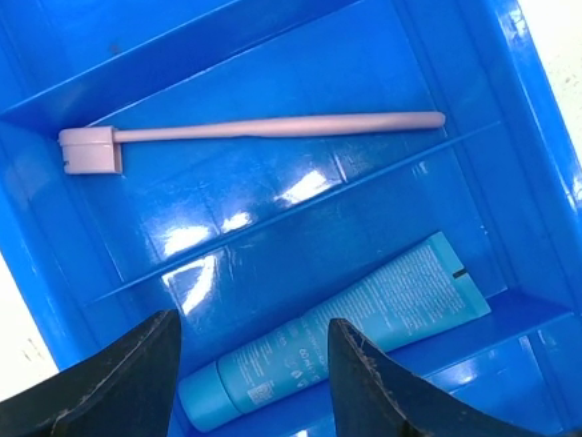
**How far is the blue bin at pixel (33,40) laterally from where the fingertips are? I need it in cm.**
11.3 cm left or so.

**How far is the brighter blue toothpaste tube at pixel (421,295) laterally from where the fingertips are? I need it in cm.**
7.6 cm right or so.

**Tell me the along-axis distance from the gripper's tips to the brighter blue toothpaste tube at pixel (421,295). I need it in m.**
Something like 0.067 m.

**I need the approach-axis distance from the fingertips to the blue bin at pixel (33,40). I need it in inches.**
Close to 6.5 in.

